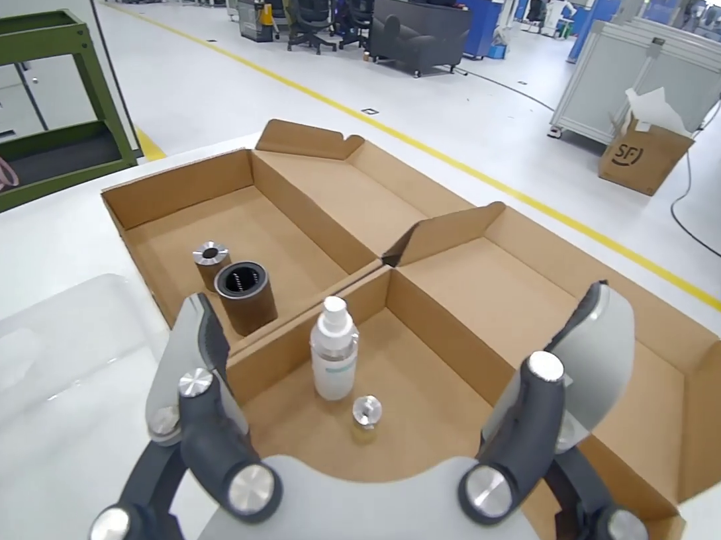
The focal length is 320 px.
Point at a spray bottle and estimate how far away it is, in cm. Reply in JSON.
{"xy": [333, 359], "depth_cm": 25.1}
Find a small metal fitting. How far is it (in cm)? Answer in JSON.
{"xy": [368, 410], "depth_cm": 26.2}
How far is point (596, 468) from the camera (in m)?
0.250
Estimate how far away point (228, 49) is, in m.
3.307
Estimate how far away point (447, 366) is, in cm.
34.7
